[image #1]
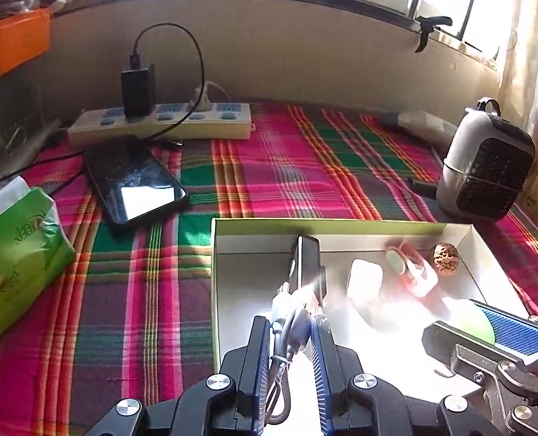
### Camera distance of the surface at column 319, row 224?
218mm

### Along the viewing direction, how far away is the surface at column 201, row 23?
399mm

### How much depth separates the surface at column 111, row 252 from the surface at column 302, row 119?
247mm

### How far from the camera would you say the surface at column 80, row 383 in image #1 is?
135mm

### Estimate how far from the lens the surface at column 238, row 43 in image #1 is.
433mm

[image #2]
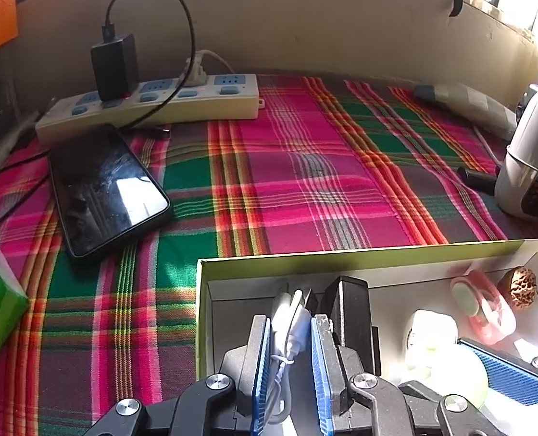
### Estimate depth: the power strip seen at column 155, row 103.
263mm

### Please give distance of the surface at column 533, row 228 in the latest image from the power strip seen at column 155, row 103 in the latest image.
398mm

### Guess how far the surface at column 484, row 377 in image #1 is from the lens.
83mm

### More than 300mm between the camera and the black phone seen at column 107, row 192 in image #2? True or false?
false

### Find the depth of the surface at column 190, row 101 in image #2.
266mm

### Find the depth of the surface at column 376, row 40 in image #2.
383mm

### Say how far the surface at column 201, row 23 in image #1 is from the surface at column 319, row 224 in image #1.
402mm

